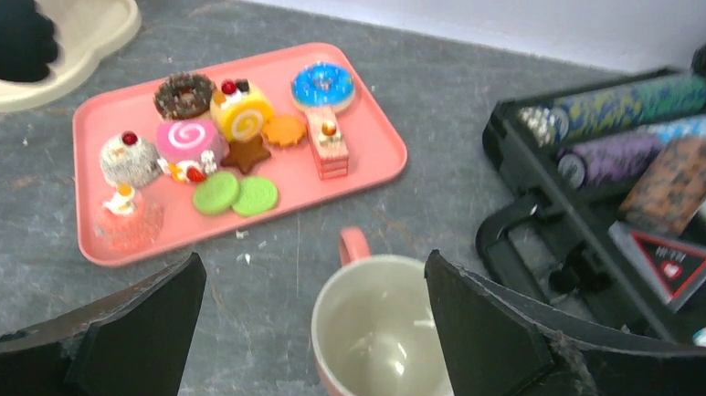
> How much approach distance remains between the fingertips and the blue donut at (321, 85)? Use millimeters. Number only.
284
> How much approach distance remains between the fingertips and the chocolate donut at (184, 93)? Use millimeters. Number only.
285
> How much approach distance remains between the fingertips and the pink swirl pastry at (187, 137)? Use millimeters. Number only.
206
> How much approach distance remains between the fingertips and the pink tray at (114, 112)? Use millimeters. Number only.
281
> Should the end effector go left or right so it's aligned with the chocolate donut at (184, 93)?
left
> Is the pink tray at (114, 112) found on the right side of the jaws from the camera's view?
No
